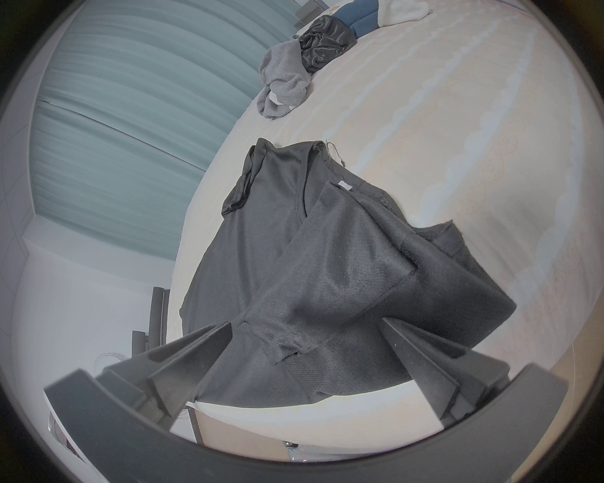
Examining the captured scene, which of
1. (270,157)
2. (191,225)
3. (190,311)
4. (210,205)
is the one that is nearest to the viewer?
(270,157)

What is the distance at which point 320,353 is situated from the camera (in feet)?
0.350

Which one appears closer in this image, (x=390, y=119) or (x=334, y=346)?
(x=334, y=346)

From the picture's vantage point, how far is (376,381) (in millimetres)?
76

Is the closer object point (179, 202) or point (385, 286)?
point (385, 286)

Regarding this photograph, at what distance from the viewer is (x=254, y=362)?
0.155 metres

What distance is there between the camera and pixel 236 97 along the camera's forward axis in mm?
1037

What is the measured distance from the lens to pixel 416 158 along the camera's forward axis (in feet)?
0.334

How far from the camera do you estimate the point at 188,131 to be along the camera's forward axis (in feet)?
3.608

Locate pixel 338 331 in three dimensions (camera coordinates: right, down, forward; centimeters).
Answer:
(2.6, 6.2, 10.4)

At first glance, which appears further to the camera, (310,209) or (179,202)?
(179,202)

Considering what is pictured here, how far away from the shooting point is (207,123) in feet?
3.654

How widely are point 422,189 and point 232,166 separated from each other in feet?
1.724

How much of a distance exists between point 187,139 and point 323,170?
1.690 meters

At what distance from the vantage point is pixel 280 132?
0.941 feet

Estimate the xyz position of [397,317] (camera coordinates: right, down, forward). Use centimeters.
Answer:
(5.6, 4.4, 8.1)

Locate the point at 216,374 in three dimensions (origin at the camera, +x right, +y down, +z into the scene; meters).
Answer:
(-0.145, 0.225, 0.208)

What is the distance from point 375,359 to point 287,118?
0.398 m

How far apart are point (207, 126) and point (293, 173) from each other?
1564mm

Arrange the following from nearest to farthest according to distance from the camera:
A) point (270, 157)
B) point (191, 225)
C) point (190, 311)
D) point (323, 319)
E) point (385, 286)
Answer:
point (385, 286) → point (323, 319) → point (270, 157) → point (190, 311) → point (191, 225)

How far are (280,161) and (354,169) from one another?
0.134 meters

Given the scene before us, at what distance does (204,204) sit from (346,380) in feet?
2.389

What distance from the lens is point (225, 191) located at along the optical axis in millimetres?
418
